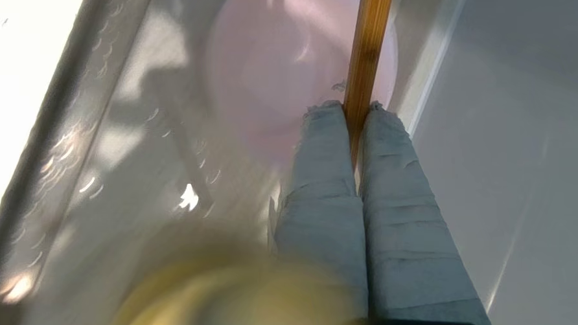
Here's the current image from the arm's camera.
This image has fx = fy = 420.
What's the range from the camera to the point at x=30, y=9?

Approximately 38.7cm.

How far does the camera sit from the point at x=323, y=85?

27.4cm.

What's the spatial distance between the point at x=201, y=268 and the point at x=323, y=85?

Estimated: 14.3cm.

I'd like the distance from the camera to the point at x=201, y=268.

Its depth is about 27.5cm.

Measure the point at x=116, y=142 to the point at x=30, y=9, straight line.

Approximately 23.8cm.

